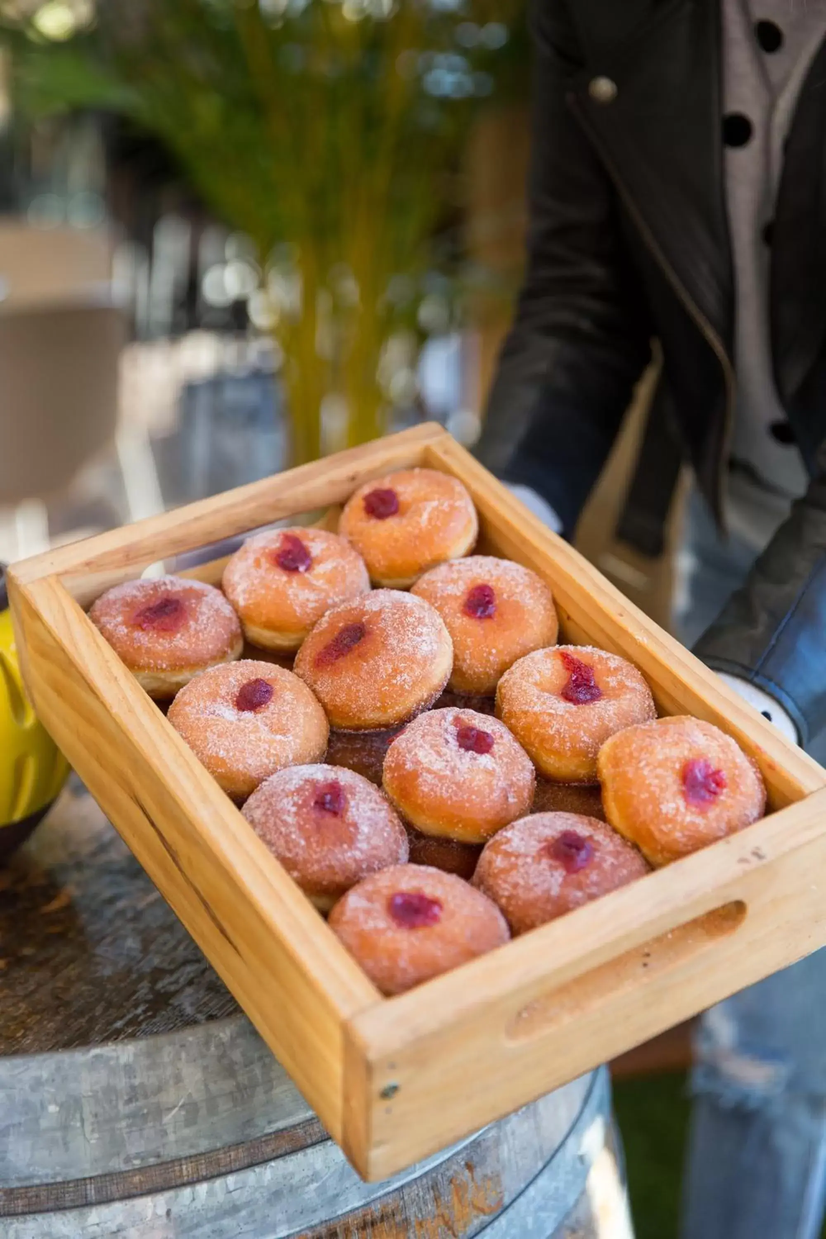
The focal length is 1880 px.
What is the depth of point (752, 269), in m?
1.288
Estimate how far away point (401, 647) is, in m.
1.014
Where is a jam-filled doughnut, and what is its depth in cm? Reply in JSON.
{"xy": [415, 924], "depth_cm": 86.8}
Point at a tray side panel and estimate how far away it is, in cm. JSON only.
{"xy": [195, 848], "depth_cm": 92.1}
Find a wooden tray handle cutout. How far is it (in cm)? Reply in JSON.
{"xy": [627, 971], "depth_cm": 89.5}
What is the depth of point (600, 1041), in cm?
89.2
